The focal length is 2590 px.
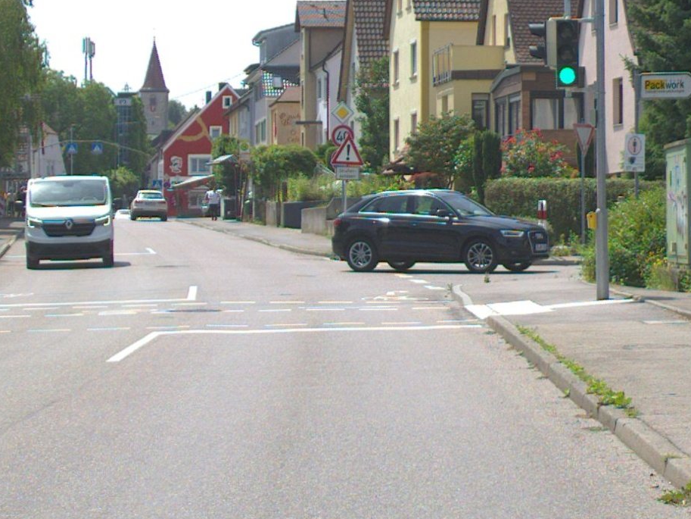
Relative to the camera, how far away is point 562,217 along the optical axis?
56333 millimetres

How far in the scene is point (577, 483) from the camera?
13015 mm

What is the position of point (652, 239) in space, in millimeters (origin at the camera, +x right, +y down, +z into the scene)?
(4735, -313, 39992)

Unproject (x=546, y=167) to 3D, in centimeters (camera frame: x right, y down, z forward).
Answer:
(518, -236, 6651)

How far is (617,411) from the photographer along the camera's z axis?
16.6 metres

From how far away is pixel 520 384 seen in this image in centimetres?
2002

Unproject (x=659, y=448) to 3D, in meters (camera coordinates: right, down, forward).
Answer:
(1.72, 1.03, 14.18)

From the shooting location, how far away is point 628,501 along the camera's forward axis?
40.4ft

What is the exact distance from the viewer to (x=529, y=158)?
6719 centimetres

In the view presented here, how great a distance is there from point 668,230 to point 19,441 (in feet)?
83.5

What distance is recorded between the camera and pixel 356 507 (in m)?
12.0

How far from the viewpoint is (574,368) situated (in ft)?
66.2

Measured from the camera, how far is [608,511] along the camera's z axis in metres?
11.9
